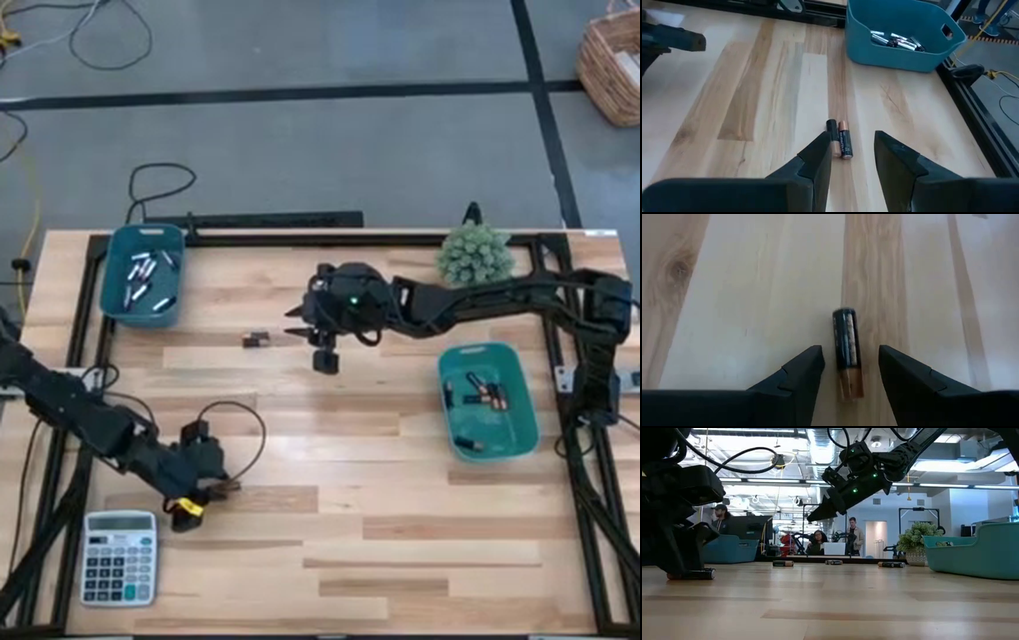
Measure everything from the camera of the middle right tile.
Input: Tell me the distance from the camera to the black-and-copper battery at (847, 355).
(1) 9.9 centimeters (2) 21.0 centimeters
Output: (1) 9.9 centimeters
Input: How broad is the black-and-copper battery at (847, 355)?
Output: 1.2 centimeters.
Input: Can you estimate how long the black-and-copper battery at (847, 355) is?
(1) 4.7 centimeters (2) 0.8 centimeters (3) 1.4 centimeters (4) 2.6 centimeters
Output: (1) 4.7 centimeters
